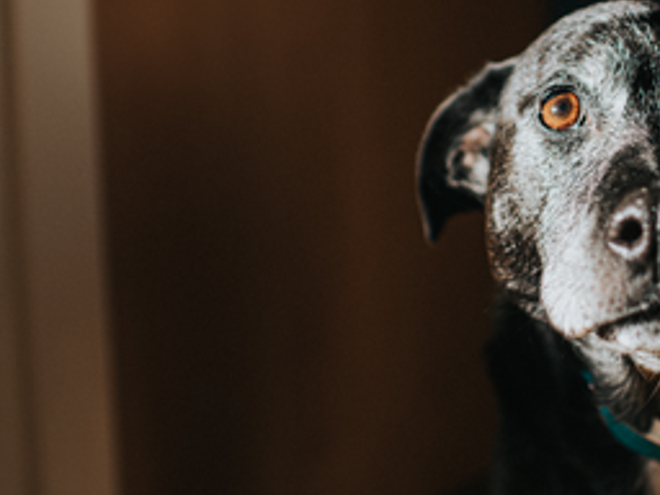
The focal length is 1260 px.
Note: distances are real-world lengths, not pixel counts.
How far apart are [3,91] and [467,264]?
0.73 meters

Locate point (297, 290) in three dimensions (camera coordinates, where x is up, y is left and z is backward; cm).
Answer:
(-5, 4, -160)

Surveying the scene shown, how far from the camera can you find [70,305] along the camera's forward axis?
3.78 ft

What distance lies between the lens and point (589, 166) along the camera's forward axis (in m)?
0.69

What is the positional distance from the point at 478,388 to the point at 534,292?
106 cm

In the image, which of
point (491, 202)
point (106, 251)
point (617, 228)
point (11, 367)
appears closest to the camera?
point (617, 228)

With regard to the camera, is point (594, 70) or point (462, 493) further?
point (462, 493)

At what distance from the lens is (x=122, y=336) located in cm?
145

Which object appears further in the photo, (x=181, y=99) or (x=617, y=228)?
(x=181, y=99)

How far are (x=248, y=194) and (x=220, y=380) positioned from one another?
218mm

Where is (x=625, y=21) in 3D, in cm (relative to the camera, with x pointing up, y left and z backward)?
(13, -17, -72)

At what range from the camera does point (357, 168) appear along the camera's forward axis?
5.35 feet

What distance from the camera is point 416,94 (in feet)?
5.04

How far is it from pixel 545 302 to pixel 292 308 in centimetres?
91

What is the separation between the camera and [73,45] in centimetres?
112

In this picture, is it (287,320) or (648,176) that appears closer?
(648,176)

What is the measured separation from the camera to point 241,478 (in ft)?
5.14

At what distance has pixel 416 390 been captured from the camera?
1.78 metres

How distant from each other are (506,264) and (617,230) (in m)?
0.13

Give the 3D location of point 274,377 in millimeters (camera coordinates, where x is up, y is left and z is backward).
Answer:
(-157, 62, -1587)

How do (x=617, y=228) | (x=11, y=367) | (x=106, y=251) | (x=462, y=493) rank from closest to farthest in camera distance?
(x=617, y=228), (x=11, y=367), (x=106, y=251), (x=462, y=493)

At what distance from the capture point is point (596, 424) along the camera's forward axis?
81 cm

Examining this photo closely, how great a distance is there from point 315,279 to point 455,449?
371 millimetres
